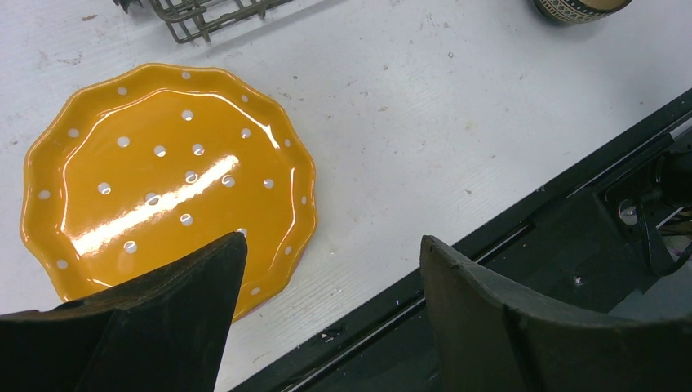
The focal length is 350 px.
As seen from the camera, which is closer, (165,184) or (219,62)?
(165,184)

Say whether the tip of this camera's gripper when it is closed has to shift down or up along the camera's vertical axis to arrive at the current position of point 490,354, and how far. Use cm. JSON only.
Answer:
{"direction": "down", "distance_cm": 1.7}

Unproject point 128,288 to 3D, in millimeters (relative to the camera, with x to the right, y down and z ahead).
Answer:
(-53, 22, 87)

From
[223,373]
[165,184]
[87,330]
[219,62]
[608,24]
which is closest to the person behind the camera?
[87,330]

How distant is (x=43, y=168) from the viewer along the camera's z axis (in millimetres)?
232

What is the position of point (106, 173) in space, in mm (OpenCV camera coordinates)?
(-170, -19, 250)

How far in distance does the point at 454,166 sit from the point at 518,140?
8.6cm

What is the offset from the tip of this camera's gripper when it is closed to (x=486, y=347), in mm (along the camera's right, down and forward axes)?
(37, 16, -71)

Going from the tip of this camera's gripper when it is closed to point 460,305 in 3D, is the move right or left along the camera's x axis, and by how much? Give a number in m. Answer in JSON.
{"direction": "right", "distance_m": 0.037}

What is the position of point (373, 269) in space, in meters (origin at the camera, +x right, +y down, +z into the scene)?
(0.028, 0.066, 0.342)

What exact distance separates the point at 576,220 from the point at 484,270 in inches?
14.63

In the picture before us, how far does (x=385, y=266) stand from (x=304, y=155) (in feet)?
0.457

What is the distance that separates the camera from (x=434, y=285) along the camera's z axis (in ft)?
0.405

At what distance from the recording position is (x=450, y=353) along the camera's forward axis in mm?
105

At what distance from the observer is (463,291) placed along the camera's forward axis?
9.4 cm

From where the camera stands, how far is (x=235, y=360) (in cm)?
30.7

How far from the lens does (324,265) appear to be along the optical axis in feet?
1.088

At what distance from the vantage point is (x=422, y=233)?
1.168 ft

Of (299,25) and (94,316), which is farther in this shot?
(299,25)

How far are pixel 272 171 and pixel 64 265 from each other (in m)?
0.154

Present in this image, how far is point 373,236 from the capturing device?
344 mm

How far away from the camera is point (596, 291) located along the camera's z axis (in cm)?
39.1

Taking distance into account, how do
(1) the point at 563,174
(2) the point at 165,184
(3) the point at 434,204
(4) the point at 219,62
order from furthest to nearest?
(1) the point at 563,174
(3) the point at 434,204
(4) the point at 219,62
(2) the point at 165,184

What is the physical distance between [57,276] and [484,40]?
1.457 feet

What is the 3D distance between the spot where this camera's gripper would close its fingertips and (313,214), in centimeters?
12.8

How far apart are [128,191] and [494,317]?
261 mm

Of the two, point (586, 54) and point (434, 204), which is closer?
point (434, 204)
